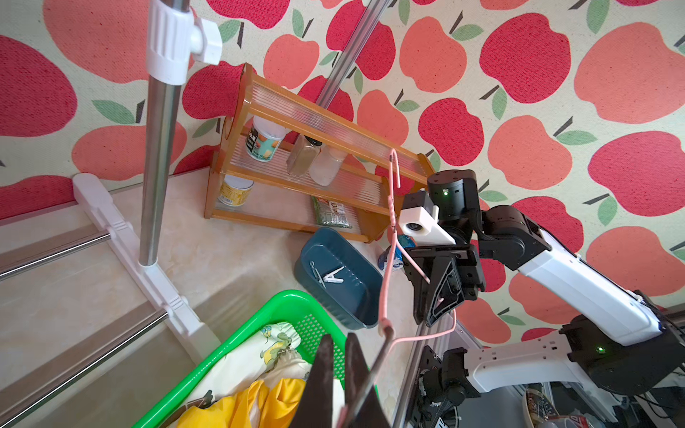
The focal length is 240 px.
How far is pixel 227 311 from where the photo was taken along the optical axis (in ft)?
1.499

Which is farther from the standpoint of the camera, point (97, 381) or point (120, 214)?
point (120, 214)

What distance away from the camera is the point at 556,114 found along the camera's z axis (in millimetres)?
551

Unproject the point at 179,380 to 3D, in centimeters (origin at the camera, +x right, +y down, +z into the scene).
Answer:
(-24.3, 24.5, 36.8)

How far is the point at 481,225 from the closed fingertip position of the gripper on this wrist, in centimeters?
30.5

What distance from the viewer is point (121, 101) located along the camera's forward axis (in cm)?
38.6

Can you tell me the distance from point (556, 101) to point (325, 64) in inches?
23.12

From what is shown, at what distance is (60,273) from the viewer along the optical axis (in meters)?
0.360

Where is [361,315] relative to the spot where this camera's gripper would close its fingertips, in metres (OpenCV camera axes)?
(0.062, 0.207, 0.530)

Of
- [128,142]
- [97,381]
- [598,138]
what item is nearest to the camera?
[97,381]

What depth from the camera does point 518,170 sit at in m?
0.621

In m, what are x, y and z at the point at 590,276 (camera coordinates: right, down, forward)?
(0.328, 0.081, 0.310)

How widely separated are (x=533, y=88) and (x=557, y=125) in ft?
0.321

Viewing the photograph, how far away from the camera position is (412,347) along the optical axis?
0.665m

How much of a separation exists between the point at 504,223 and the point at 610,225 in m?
0.487

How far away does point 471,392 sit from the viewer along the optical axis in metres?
0.506

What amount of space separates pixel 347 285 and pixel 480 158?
48.8 cm

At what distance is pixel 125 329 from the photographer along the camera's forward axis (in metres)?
0.364

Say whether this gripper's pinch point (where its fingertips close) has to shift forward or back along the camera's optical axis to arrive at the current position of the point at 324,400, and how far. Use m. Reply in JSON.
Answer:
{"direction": "back", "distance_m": 0.032}

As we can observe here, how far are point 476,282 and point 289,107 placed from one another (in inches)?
15.48

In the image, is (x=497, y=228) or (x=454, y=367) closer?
(x=497, y=228)

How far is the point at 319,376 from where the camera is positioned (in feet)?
0.234

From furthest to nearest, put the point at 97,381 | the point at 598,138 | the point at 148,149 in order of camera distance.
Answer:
the point at 598,138 > the point at 97,381 > the point at 148,149

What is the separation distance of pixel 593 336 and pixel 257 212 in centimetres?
67.9

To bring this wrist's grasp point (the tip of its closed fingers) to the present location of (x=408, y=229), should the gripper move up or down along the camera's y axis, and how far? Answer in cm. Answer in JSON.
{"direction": "up", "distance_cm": 2.7}

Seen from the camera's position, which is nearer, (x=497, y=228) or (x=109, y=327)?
(x=497, y=228)

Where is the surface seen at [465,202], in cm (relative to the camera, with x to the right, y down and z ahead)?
(17.6, -0.9, 33.1)
